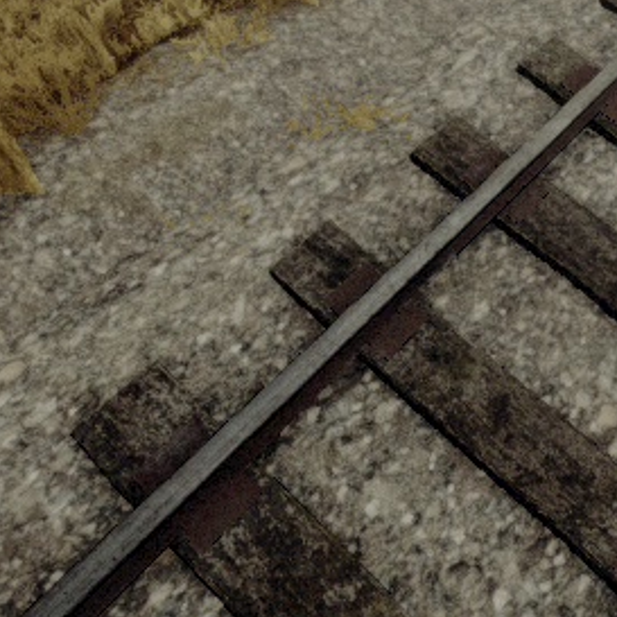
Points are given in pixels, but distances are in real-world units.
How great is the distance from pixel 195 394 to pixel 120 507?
46 cm

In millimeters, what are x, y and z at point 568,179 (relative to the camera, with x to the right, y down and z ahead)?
(1431, -705, 3771)

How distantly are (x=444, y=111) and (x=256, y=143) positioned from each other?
1.07 metres

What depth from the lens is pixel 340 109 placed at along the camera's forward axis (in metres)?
3.86

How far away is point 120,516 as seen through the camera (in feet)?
9.68

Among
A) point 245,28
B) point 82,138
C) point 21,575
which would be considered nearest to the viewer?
point 21,575

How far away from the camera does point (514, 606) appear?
9.46 ft

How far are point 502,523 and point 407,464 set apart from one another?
0.43m

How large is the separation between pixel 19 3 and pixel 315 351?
2943 millimetres

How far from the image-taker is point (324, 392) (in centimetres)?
319

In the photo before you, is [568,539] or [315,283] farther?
[315,283]

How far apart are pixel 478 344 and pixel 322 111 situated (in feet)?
5.36

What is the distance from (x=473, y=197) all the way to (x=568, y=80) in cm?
130

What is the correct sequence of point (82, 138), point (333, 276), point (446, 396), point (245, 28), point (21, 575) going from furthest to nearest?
point (245, 28), point (82, 138), point (333, 276), point (446, 396), point (21, 575)

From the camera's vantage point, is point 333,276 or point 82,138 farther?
point 82,138

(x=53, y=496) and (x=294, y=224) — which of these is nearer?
(x=53, y=496)

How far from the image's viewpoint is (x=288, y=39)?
4300 millimetres

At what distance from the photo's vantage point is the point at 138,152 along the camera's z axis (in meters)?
3.84

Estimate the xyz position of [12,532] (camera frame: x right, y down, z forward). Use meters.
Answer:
(-0.99, 0.72, 2.92)

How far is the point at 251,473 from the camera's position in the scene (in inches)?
117

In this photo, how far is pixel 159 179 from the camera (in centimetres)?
377

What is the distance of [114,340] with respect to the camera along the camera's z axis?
3256 millimetres

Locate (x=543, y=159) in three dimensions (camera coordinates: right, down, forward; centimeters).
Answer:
(128, -81, 372)
